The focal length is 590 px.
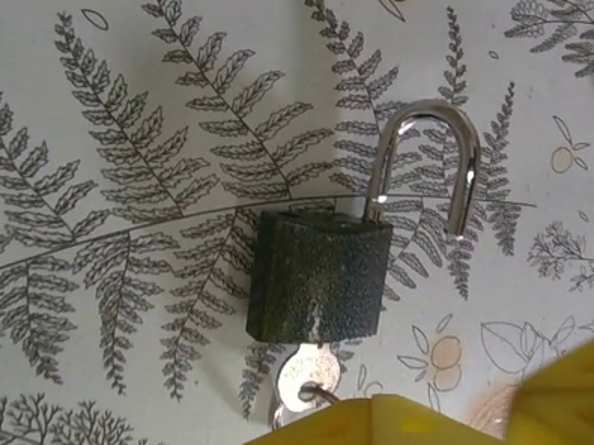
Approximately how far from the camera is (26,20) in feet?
0.367

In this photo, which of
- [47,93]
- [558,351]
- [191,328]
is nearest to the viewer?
[47,93]

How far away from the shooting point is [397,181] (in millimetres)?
148

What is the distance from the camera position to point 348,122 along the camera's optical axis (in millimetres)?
139

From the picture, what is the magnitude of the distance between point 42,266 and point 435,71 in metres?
0.100

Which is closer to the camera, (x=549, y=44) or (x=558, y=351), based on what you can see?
(x=549, y=44)

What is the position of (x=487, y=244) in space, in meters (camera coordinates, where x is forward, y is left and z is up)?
(0.163, -0.055, -0.006)

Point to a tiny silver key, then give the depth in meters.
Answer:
(306,378), 0.147 meters

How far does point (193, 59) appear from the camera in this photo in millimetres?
124

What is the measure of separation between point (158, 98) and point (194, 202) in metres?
0.023

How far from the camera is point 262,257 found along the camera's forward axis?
0.433 feet

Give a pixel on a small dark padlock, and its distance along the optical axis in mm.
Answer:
(321, 277), 130 mm

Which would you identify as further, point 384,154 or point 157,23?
point 384,154

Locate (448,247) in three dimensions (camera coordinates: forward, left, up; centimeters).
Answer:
(15.8, -4.2, -0.7)

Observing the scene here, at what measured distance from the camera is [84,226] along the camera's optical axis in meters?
0.123

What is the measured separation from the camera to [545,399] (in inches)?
3.06

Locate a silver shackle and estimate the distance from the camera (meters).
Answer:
[465, 170], 0.150 meters

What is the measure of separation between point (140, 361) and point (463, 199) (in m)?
0.089

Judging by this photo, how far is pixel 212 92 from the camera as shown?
127 millimetres
